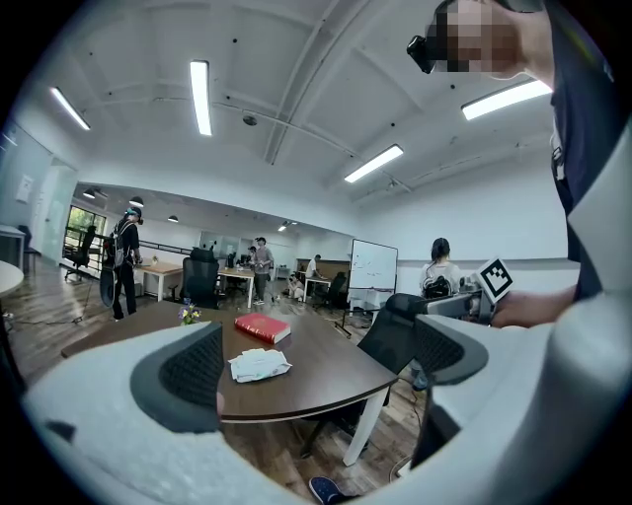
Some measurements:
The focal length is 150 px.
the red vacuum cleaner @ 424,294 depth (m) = Not in this picture
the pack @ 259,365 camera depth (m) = 0.42
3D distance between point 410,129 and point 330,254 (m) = 4.35
